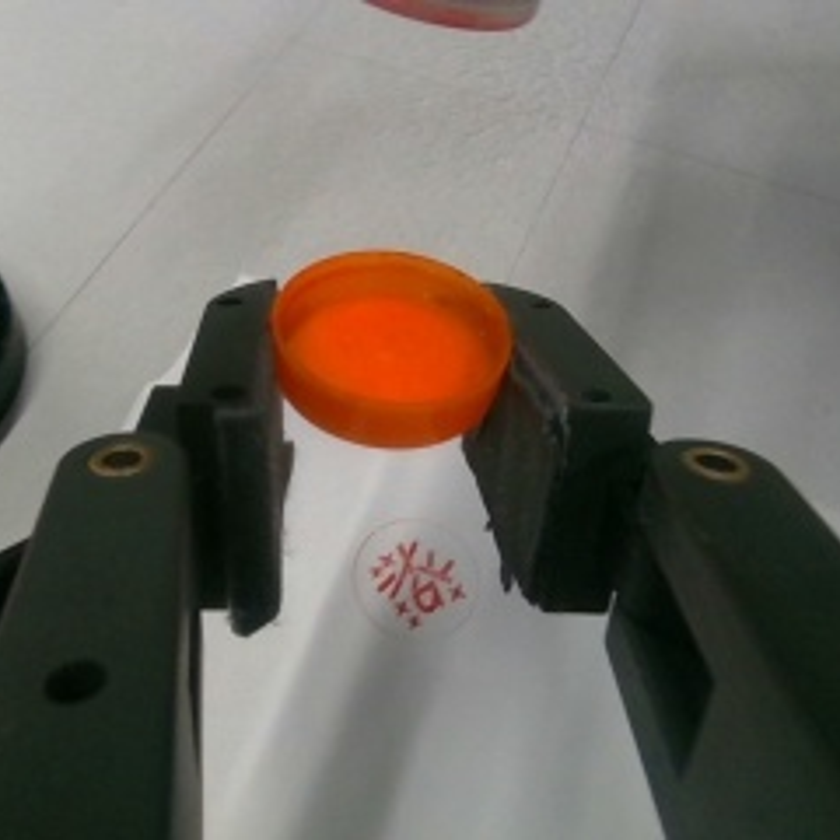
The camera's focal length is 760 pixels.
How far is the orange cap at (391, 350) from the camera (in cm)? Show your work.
True size ≈ 2.4 cm
Endpoints: (278, 350), (512, 350)
Size in the image = 512 − 278 = 234 px
Depth = focal length × true size ÷ size in the image = 760 × 2.4 ÷ 234 = 7.8 cm
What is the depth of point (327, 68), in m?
0.228
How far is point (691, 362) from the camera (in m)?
0.171
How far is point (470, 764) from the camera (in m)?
0.128
